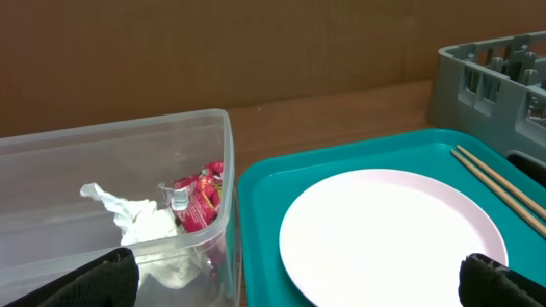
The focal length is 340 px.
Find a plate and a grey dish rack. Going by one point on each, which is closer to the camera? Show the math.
Plate: at (381, 233), depth: about 30.9 cm
Grey dish rack: at (534, 88), depth: about 34.1 cm
Comparison: 30.9 < 34.1
Closer: plate
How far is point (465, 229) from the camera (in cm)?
29.8
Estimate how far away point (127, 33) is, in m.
0.525
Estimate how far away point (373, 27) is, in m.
0.586
